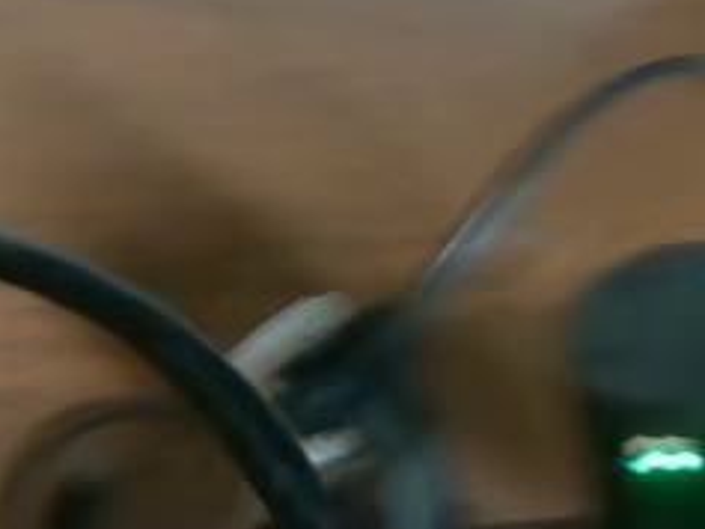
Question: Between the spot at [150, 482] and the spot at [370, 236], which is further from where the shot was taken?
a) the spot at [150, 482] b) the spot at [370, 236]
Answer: b

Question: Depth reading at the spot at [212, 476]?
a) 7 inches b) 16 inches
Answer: b

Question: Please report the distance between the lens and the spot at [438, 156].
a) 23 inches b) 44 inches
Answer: a

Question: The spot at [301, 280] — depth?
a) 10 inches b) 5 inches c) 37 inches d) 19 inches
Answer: d

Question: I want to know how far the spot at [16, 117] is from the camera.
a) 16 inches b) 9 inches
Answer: a

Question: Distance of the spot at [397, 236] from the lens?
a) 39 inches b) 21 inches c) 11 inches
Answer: b

